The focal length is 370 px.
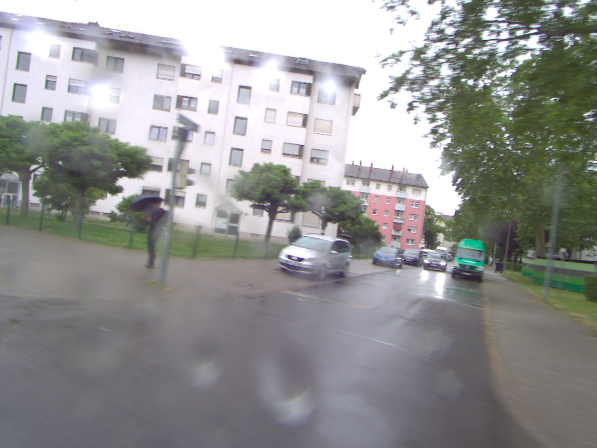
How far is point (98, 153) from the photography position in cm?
1582

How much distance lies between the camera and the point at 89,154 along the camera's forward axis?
15.4 m

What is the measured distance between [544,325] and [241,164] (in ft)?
90.5

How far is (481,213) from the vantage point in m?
32.3

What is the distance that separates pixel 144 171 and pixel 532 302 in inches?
729

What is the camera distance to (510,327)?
899cm

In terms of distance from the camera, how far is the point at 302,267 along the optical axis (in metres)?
13.5

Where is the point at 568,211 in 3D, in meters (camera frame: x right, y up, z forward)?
(19.07, 0.84, 26.11)

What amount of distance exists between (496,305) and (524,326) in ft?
14.5

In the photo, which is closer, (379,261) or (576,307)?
(576,307)

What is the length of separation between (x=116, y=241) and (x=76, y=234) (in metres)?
2.30

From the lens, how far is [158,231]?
10.2 metres

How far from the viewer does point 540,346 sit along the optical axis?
7095 millimetres

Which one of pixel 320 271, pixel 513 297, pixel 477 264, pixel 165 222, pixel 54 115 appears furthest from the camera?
pixel 54 115

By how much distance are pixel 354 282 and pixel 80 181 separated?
12.8 metres

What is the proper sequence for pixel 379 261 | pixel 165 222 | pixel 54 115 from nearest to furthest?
pixel 165 222
pixel 379 261
pixel 54 115

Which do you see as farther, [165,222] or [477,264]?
[477,264]

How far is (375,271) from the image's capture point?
2178 cm

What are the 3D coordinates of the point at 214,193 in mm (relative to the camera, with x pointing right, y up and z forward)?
(-7584, 2612, 33139)

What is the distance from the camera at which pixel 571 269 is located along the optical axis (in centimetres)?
2635

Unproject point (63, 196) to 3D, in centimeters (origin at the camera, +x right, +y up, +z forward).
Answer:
(-1362, 150, 2129)

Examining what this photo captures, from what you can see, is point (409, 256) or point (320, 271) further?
point (409, 256)

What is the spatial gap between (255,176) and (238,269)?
9.35m
